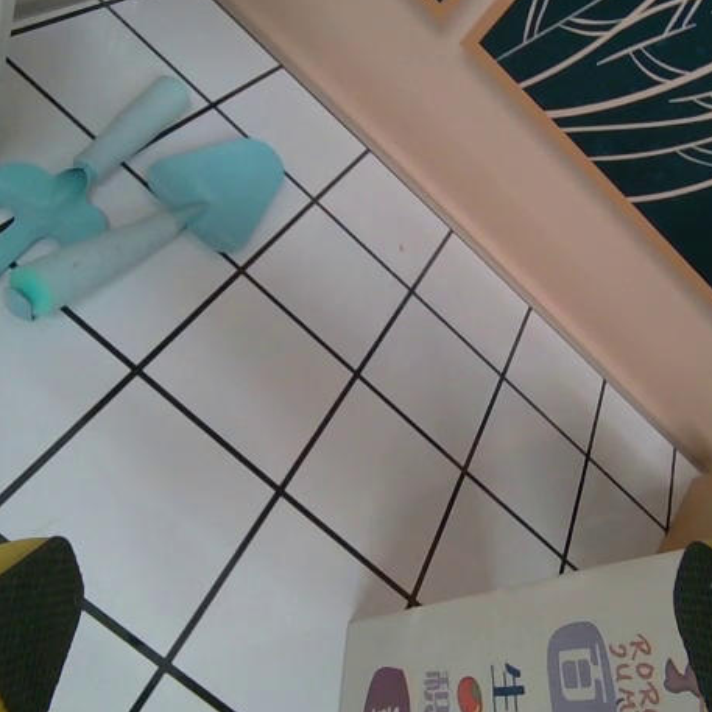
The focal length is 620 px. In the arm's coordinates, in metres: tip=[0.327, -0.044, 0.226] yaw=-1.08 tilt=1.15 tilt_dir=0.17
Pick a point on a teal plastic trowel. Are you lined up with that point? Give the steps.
Teal plastic trowel: at (214, 192)
Where the gripper would land if it went straight down: (61, 679)
Offset right in the picture ~ 0.017 m
Offset up in the picture ~ 0.274 m
Picture right, in the arm's axes = (cos(yaw), sin(yaw)) = (cos(-1.08), sin(-1.08)) = (0.471, -0.882)
Picture up, in the arm's axes = (-sin(yaw), cos(yaw)) = (0.882, 0.471)
Move = offset right * picture right + offset up * picture up = 0.017 * (0.471, -0.882) + 0.274 * (0.882, 0.471) = (0.250, 0.114) m
Target = tip + move = (0.327, -0.044) + (0.250, 0.114) = (0.577, 0.070) m
Distance to move = sqrt(0.250**2 + 0.114**2) = 0.275 m
Lined up (within 0.02 m)? 0.275 >= 0.02, so no
